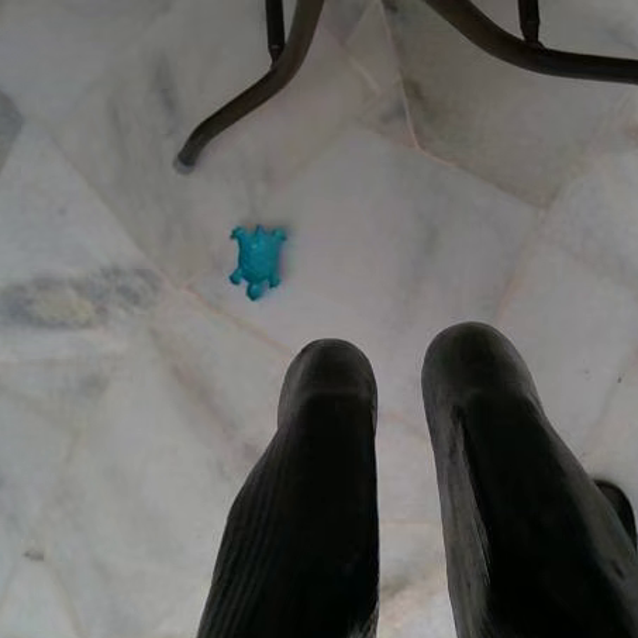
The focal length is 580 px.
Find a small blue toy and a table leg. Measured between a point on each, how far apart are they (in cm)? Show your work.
Small blue toy: at (255, 259), depth: about 70.1 cm
Table leg: at (261, 85), depth: about 57.1 cm
Offset in the image plane: about 16.0 cm
Depth offset = 70.1 - 57.1 = 13.0 cm
Straight-line distance = sqrt(offset in the image plane^2 + depth offset^2) = sqrt(16.0^2 + 13.0^2) = 20.6 cm
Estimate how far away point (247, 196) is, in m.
0.725
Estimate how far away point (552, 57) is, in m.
0.502
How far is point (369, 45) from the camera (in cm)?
69.6
